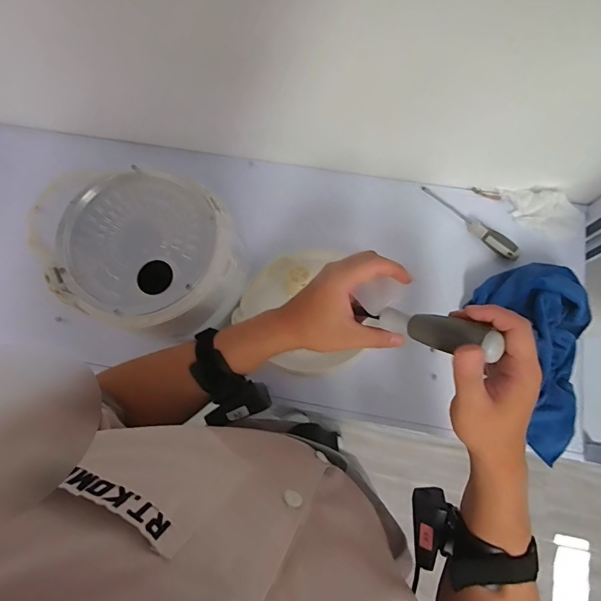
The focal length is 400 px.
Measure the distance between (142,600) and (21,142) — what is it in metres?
0.88

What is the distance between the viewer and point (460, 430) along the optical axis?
0.33 m

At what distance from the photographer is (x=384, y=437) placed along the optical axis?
1.49 m

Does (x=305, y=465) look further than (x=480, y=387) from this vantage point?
Yes

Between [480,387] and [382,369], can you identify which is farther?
[382,369]

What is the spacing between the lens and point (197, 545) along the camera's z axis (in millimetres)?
230

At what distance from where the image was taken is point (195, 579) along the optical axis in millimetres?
213

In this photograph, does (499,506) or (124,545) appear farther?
(499,506)

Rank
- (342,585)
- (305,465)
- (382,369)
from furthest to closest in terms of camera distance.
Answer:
(382,369)
(305,465)
(342,585)

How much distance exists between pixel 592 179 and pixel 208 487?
0.69 m

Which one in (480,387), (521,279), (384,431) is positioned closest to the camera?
(480,387)

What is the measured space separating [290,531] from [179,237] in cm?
33.1

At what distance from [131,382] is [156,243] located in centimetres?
16.2

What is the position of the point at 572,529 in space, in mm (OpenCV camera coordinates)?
(1175, 992, 1737)

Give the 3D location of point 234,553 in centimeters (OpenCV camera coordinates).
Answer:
(-3.8, 14.8, 23.4)

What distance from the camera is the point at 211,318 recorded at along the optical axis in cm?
55.4

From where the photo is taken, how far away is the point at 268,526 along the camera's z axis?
267 mm

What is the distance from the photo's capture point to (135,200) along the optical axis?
48.7 centimetres

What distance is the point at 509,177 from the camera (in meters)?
0.66

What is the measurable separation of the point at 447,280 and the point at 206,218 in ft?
1.30

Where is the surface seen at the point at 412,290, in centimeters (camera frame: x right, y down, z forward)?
(18.4, -1.7, 65.9)

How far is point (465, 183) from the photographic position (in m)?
0.68

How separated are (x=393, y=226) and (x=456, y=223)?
103 millimetres
